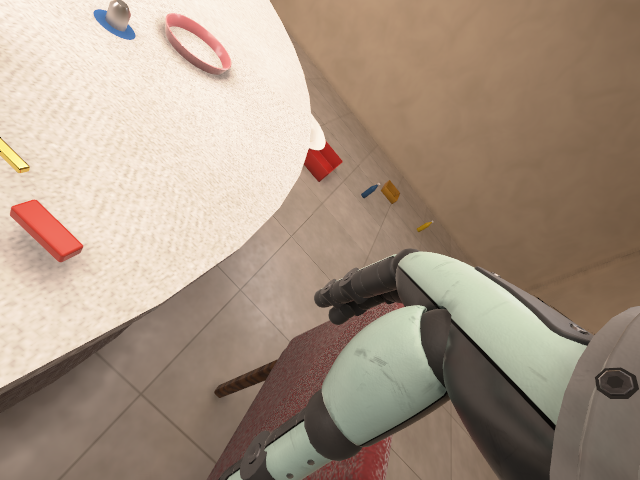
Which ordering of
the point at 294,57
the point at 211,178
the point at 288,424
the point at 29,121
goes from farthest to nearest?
the point at 294,57 → the point at 211,178 → the point at 29,121 → the point at 288,424

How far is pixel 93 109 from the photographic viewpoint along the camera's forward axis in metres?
0.483

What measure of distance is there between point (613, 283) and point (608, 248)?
0.516 m

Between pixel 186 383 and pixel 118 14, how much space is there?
1.134 m

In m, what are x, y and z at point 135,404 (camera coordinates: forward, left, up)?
(1.007, 0.615, -0.548)

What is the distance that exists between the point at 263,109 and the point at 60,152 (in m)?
0.553

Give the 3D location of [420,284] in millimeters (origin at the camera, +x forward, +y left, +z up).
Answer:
(90, -30, -13)

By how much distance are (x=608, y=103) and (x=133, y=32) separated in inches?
183.64

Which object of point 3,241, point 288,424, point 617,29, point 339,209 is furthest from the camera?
point 617,29

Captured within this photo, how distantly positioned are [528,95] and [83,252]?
4.584 metres

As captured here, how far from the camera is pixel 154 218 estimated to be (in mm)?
462

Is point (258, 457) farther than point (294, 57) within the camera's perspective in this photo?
No

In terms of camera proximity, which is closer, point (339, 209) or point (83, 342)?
point (83, 342)

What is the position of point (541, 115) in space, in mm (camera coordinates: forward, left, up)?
(3634, -2663, 1497)

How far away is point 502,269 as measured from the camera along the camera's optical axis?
15.298 ft

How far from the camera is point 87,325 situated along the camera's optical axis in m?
0.338

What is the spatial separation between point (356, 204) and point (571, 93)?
2.885 metres

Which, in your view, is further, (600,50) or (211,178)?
(600,50)

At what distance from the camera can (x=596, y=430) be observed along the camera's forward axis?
1.38 inches

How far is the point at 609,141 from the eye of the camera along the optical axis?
11.560 ft

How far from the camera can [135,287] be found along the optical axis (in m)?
0.394

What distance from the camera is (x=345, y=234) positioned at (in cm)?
251.3

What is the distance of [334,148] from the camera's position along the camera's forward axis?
128.29 inches
